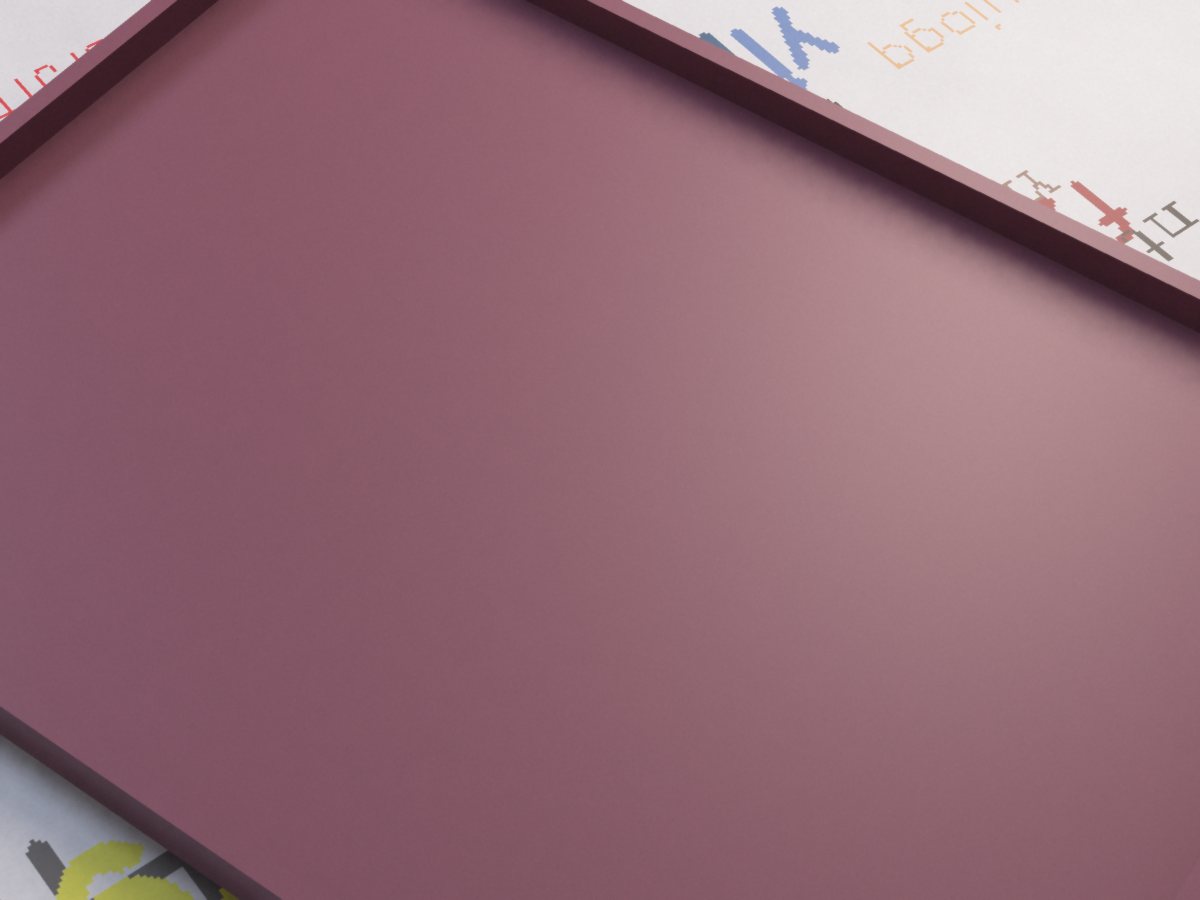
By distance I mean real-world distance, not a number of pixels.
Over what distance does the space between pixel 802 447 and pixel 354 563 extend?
7.4 cm

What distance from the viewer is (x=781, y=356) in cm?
37.7

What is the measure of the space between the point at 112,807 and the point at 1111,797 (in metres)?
0.143

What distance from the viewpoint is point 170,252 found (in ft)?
1.271

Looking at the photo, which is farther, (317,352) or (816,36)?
(816,36)

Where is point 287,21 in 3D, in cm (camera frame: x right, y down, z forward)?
(-5.8, -8.0, 42.4)

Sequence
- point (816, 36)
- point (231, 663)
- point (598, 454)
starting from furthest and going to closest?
1. point (816, 36)
2. point (598, 454)
3. point (231, 663)

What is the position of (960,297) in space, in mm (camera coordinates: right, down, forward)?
(61, -26, 386)

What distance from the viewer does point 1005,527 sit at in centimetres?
35.7

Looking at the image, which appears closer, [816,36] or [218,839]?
[218,839]

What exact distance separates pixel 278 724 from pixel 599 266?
0.102 metres

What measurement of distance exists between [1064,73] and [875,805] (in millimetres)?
163

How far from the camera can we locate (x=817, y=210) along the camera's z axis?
39.8cm

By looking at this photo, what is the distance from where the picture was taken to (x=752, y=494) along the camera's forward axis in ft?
1.179

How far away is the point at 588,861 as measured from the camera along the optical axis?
0.319m

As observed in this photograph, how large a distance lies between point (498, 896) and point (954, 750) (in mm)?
70

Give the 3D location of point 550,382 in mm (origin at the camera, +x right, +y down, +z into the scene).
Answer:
(-8, -11, 372)

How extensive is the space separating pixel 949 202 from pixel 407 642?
0.128 meters

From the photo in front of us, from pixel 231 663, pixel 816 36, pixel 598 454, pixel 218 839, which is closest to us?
pixel 218 839

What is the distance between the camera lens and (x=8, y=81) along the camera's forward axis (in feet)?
1.366

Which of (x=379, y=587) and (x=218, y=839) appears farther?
(x=379, y=587)

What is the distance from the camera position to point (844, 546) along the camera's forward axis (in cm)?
35.4

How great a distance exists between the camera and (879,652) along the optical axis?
1.122ft
